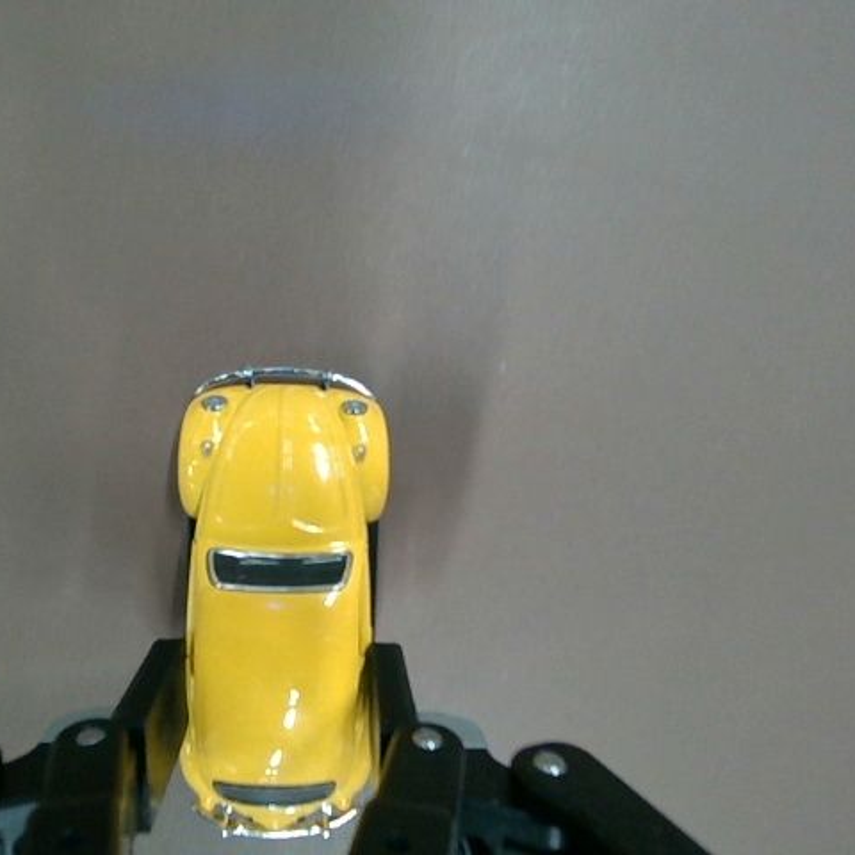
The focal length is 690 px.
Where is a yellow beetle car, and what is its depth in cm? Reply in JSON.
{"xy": [284, 446], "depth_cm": 14.7}
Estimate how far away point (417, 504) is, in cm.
17.5
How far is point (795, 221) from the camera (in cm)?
17.2
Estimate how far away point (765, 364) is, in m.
0.17
